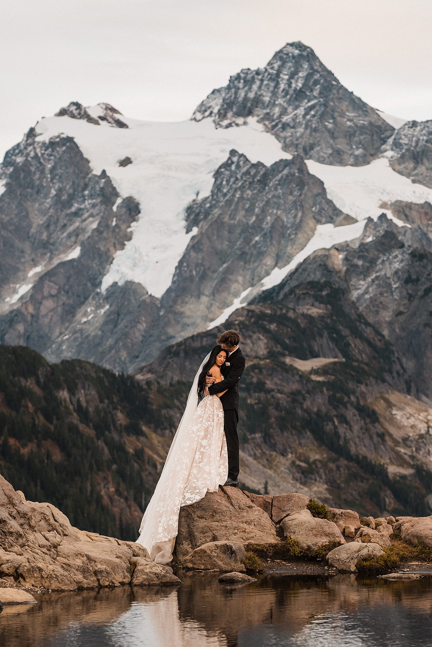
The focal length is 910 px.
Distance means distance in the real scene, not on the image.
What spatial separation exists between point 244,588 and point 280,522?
5663 mm

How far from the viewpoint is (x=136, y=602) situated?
20.6m

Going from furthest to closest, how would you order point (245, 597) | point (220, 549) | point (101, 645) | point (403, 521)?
point (403, 521) > point (220, 549) > point (245, 597) > point (101, 645)

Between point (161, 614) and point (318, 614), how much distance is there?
10.7 feet

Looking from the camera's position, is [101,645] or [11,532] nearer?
[101,645]

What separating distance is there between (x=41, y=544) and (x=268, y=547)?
6.96 m

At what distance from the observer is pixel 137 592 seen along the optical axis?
2217 centimetres

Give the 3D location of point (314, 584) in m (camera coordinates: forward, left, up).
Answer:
(22.94, -2.48, -6.55)

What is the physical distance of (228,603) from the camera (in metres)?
20.3

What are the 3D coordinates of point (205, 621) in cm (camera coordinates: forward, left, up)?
(1838, 21, -600)

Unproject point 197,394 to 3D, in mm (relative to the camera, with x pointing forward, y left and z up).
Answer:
(27938, 557, -2173)

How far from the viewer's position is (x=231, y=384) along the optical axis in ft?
89.4

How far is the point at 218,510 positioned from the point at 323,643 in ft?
35.2

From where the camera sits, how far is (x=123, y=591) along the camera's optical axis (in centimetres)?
2222

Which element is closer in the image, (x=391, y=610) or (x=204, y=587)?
(x=391, y=610)

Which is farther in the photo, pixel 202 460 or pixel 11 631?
pixel 202 460

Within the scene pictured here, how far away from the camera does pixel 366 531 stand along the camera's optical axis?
2822cm

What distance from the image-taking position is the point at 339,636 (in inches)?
648

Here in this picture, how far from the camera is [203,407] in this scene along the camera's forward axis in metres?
27.5

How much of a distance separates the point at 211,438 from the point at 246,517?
256 cm

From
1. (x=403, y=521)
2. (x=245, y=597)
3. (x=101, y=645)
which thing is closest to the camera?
(x=101, y=645)

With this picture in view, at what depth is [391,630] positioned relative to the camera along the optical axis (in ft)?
55.8

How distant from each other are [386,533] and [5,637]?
1541 centimetres
